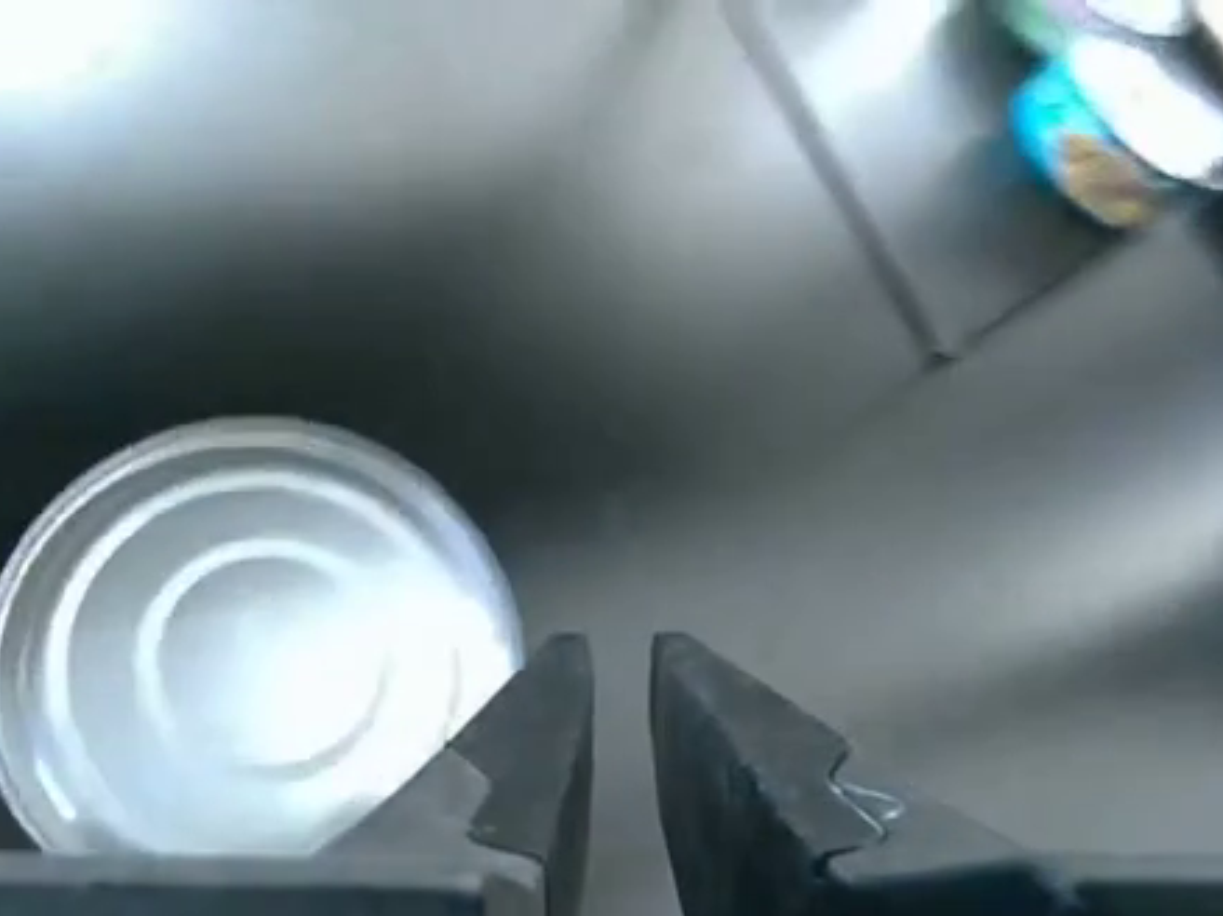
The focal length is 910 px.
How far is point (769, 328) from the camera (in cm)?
27.7
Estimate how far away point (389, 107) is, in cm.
25.4
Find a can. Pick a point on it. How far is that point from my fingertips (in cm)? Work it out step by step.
Where the fingertips would meet: pixel (625, 669), depth ≈ 11.0 cm
Can: pixel (1126, 129), depth ≈ 35.6 cm
Ahead = object depth - fingertip depth = 35.6 - 11.0 = 24.6 cm
Right of the fingertips ≈ 22.3 cm
Down from the fingertips ≈ -17.1 cm
Distance = √(ahead² + right² + down²) = √(24.6² + 22.3² + (-17.1)²) = 37.3 cm
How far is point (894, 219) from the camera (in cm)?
32.6
